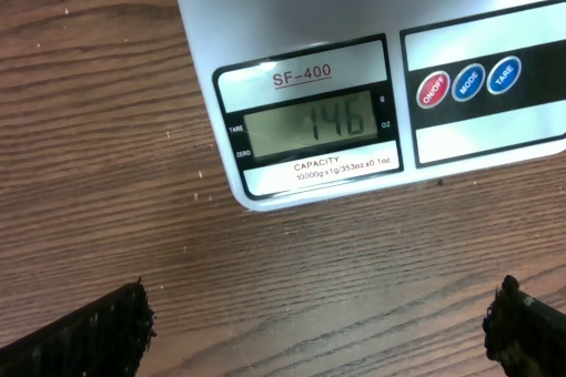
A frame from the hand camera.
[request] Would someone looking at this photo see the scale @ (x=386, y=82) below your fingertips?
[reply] No.
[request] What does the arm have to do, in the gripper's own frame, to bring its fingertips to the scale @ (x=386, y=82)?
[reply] The gripper should go 2.4 cm to the right, 4.3 cm up and 7.4 cm forward.
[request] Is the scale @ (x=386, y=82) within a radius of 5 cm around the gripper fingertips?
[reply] No.
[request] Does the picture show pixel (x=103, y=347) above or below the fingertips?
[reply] In the picture, pixel (x=103, y=347) is below the fingertips.
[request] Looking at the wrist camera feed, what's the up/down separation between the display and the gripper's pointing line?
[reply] A correction of 2.8 cm up.
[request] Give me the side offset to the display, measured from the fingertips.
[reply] My estimate is 0.2 cm to the right.
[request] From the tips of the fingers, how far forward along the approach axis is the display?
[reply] I'd say 7.1 cm.
